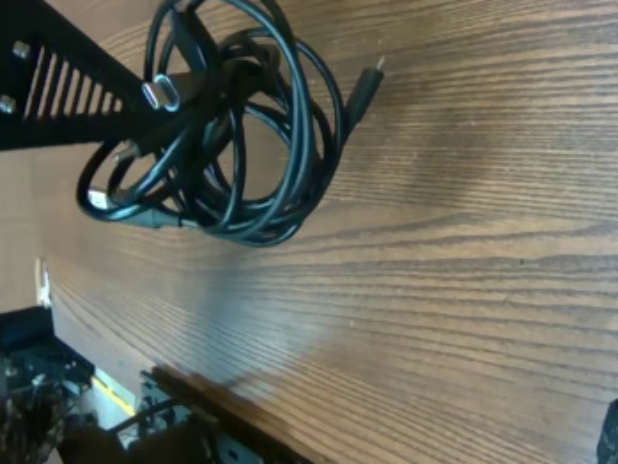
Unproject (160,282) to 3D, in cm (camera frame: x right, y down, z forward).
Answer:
(-15.6, 5.3, 61.4)

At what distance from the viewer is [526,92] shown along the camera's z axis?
0.27m

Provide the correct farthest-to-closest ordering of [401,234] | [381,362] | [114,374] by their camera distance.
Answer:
[114,374], [381,362], [401,234]

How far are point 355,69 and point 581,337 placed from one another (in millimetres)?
197

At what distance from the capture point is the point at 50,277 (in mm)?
944

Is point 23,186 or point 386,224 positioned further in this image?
point 23,186

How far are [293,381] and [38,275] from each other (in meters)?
0.68

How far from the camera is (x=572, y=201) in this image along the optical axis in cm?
25.6

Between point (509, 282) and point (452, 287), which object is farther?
point (452, 287)

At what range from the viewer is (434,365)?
335mm

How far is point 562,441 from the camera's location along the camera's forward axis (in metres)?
0.28

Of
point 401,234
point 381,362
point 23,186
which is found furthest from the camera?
point 23,186

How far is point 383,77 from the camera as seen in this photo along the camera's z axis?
0.31 m

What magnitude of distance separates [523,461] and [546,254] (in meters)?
0.11

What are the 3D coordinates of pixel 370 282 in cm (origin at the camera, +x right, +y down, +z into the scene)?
(4.0, 3.2, 36.7)

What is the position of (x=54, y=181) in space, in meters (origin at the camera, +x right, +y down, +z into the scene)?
(-0.374, -0.075, 0.853)

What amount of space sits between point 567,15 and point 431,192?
113 mm

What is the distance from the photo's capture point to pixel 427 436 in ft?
1.14

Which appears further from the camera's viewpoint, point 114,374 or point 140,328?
point 114,374

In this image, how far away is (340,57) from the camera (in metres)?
0.36

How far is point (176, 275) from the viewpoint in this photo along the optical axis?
0.58 m

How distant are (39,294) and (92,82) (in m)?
0.85

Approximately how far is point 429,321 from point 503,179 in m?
0.10
